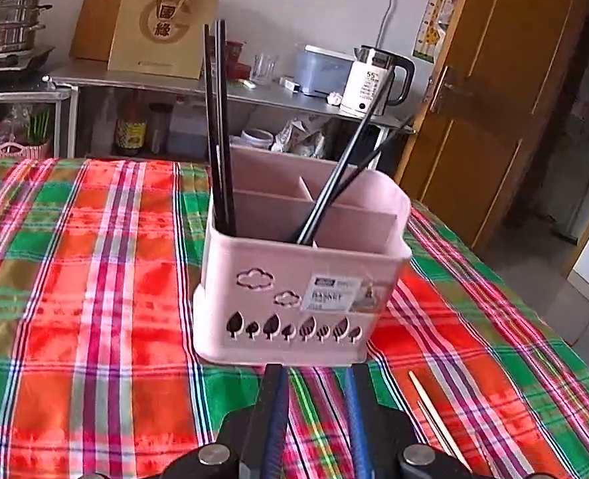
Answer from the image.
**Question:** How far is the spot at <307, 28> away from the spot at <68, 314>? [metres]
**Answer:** Around 1.531 m.

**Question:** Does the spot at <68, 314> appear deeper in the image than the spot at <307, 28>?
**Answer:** No.

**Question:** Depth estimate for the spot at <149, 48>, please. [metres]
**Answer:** Around 1.140 m.

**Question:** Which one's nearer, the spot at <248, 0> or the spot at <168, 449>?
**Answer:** The spot at <168, 449>.

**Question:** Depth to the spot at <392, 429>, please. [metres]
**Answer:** Around 0.084 m.

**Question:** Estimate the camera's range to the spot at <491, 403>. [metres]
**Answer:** Around 0.322 m.

